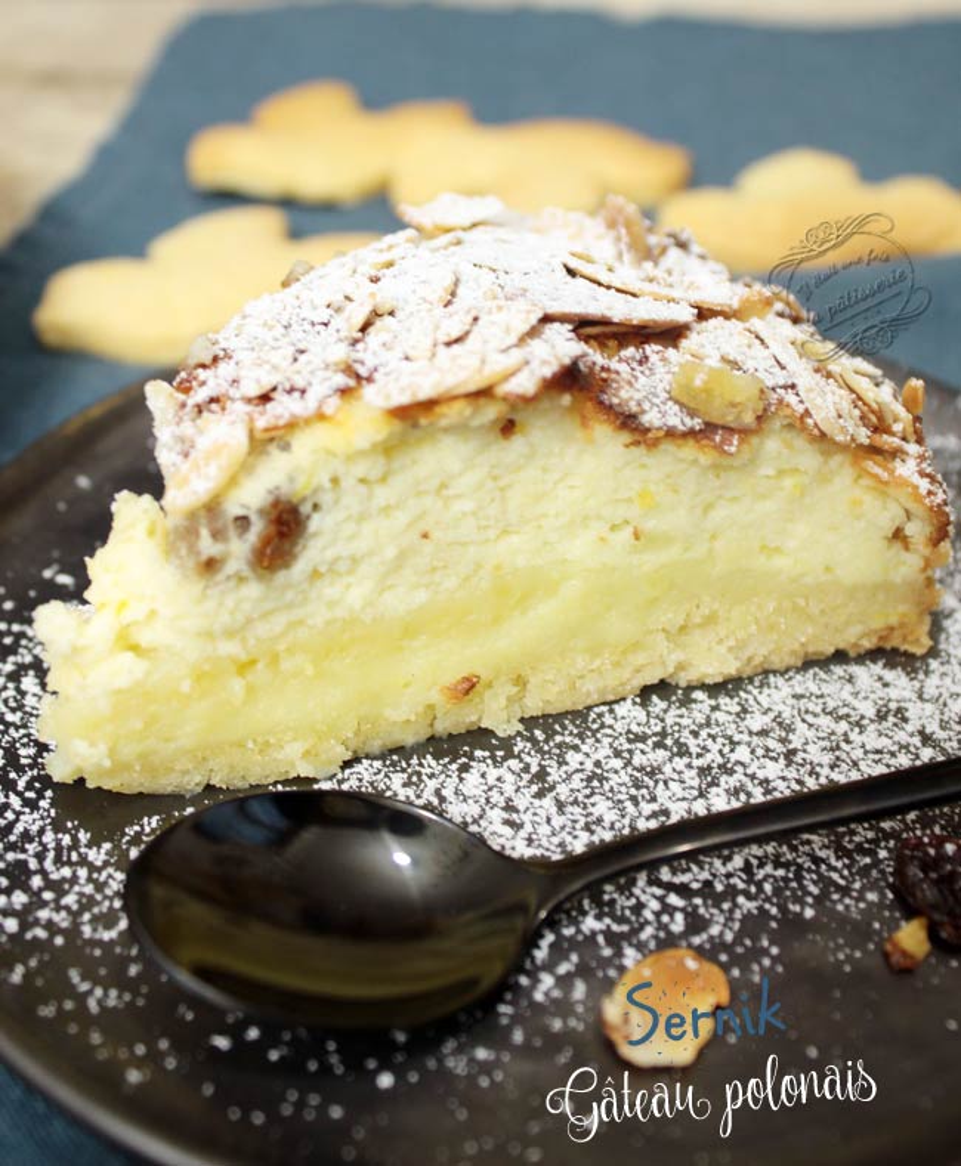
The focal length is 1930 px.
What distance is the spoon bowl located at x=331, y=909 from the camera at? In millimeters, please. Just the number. 200
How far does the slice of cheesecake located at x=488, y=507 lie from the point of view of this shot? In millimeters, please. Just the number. 226
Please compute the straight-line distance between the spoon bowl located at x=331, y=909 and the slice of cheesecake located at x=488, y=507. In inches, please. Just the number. 2.1
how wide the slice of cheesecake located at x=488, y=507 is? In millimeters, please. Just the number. 60
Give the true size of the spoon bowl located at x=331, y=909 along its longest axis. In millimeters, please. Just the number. 42
